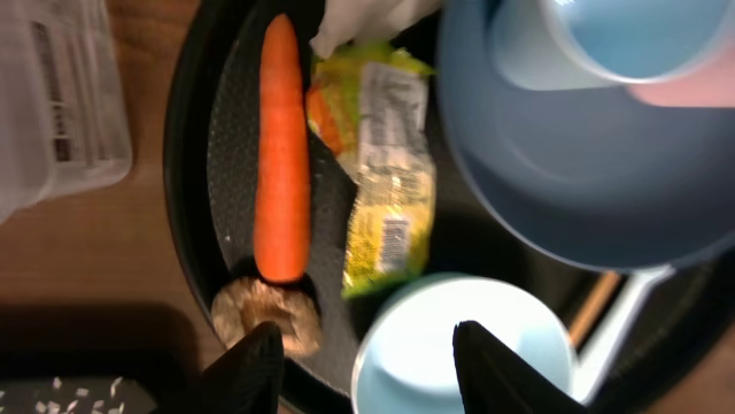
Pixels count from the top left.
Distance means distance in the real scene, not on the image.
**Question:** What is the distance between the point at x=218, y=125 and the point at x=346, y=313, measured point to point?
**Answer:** ~14 centimetres

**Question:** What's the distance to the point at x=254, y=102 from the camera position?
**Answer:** Around 21 centimetres.

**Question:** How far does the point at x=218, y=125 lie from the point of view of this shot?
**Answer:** The depth is 21 centimetres.

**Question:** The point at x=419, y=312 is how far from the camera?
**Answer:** I'd say 23 centimetres.

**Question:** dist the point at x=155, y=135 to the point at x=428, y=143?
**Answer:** It's about 16 centimetres.

